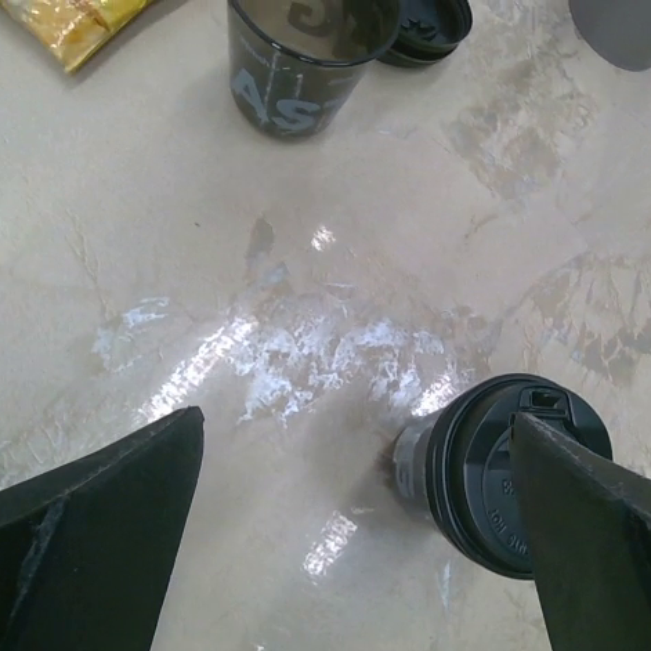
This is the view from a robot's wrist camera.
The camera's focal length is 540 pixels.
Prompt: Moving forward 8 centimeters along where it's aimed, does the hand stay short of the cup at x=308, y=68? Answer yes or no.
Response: yes

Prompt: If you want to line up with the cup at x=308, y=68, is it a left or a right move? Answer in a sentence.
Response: For alignment with the cup at x=308, y=68, the direction of travel is left.

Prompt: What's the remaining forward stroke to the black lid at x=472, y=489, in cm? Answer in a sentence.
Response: Moving straight along its axis, the tool tip reaches the level of the black lid at x=472, y=489 after 1.6 centimeters.

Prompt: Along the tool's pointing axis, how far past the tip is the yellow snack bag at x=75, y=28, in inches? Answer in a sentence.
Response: In the gripper's forward direction, the gap from the tips to the yellow snack bag at x=75, y=28 measures 9.2 inches.

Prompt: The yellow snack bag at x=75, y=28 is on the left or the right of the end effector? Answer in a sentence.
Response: Aligning the TCP with the yellow snack bag at x=75, y=28 requires a shift to the left.

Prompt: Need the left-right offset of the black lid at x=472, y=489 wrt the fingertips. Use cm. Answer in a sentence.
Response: Measured sideways from the fingers, the position of the black lid at x=472, y=489 is 4.3 centimeters right.

